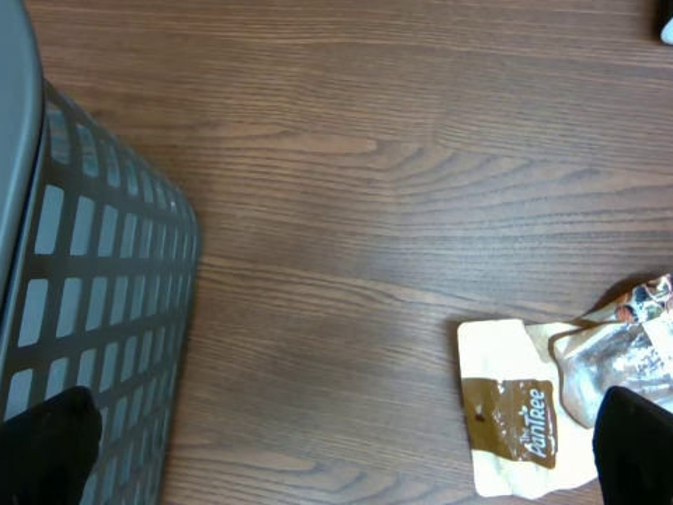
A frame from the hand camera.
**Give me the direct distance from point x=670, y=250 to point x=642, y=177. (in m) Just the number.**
0.064

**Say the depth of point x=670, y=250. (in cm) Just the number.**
37.8

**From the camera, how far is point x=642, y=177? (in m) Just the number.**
0.383

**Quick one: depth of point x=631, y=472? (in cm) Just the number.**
7.3

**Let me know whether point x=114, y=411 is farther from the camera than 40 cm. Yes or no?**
No

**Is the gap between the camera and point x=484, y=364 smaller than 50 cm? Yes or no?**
Yes

